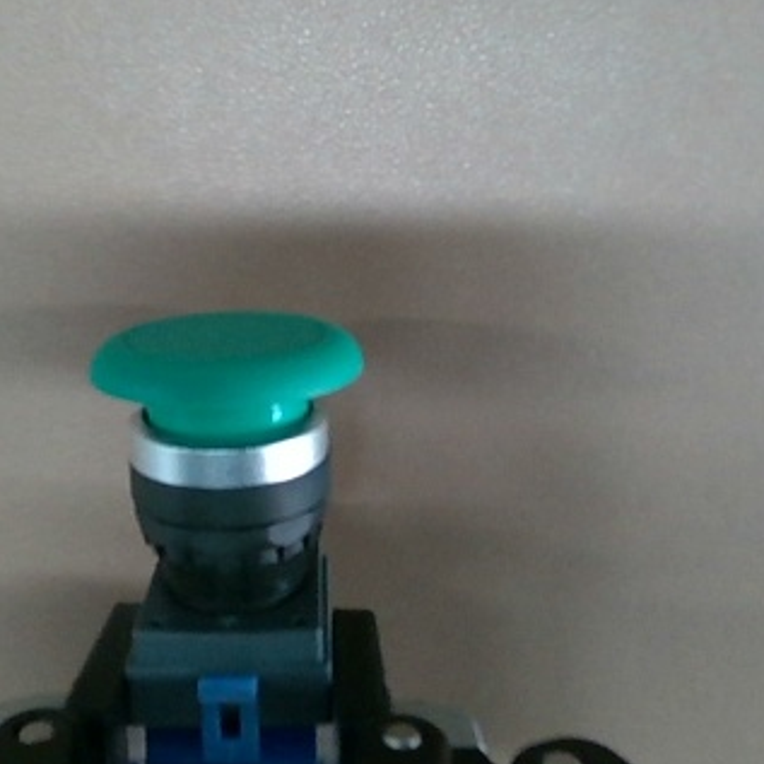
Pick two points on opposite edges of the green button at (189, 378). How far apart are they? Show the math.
Physical span ~ 3.9 cm
Opposite edges: (90, 378), (355, 378)
Apparent span = 355 - 90 = 265 px
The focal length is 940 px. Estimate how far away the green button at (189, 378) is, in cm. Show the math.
Distance = focal length * physical span / apparent span = 940 * 3.9 / 265 = 13.8 cm
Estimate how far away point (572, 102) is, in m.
0.162
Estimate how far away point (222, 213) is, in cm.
16.9
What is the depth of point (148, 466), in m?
0.132
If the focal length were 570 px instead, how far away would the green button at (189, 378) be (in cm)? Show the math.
Distance = focal length * physical span / apparent span = 570 * 3.9 / 265 = 8.4 cm
